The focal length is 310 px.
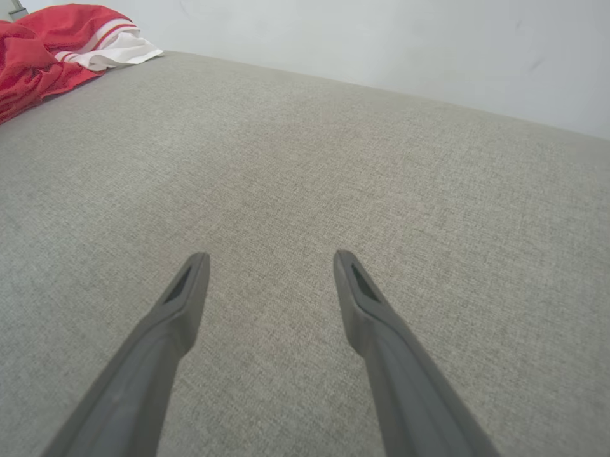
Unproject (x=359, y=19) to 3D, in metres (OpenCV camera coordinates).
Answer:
(0.072, -0.282, 0.436)

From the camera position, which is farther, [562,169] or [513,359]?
[562,169]

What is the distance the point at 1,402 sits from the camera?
0.12 m

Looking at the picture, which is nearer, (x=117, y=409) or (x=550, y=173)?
(x=117, y=409)

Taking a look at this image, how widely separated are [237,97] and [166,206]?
15.7 cm

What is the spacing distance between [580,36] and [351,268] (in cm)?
40.9

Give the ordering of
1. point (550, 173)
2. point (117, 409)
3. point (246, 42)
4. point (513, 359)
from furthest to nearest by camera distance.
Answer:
point (246, 42), point (550, 173), point (513, 359), point (117, 409)

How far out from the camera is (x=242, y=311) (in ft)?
0.45

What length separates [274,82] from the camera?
1.067 feet

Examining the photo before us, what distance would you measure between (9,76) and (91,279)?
31.4cm

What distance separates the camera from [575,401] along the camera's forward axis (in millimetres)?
109

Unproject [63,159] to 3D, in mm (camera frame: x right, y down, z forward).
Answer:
(-195, -57, 235)

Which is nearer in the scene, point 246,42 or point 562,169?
point 562,169

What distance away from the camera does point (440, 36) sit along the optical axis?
0.40m

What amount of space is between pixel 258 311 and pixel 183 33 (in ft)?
2.23

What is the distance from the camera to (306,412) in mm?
110

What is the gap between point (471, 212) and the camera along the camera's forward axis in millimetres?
176

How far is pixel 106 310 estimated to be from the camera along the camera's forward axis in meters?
0.14

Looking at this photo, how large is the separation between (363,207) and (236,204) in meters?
0.07

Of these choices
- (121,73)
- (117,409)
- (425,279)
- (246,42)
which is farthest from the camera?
(246,42)

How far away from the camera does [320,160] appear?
215 millimetres

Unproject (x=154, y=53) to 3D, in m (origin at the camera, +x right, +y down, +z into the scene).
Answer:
(-0.212, -0.247, 0.430)

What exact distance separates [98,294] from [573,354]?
215mm
